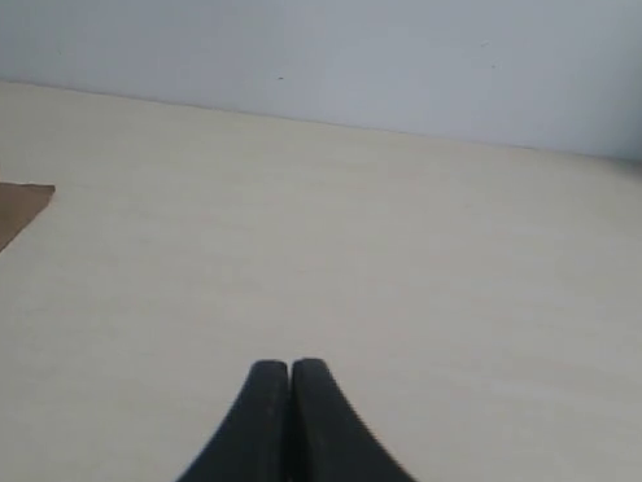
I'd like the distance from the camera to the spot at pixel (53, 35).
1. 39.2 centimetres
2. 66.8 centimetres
2
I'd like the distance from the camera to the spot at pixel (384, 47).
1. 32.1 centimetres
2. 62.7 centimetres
2
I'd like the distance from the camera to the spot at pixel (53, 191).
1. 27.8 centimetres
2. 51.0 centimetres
2
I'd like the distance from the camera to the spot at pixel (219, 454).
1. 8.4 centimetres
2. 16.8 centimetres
1
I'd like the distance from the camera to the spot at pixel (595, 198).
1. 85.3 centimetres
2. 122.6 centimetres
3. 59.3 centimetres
3
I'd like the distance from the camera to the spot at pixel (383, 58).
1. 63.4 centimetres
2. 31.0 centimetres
1
